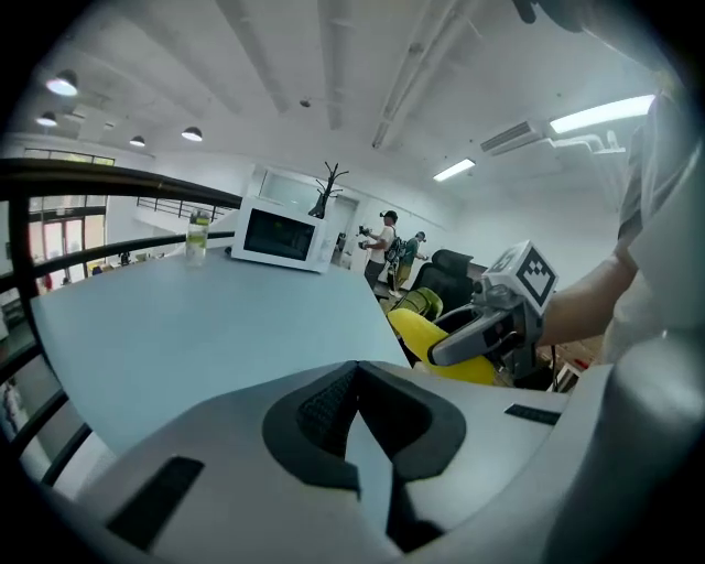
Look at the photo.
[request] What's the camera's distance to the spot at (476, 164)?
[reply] approximately 2519 millimetres
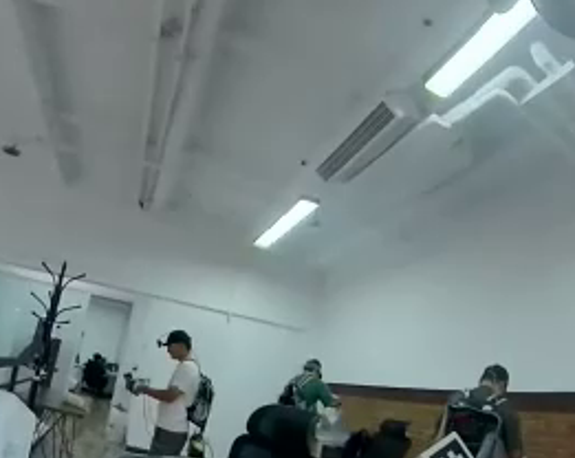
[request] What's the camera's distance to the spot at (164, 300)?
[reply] approximately 4209 millimetres
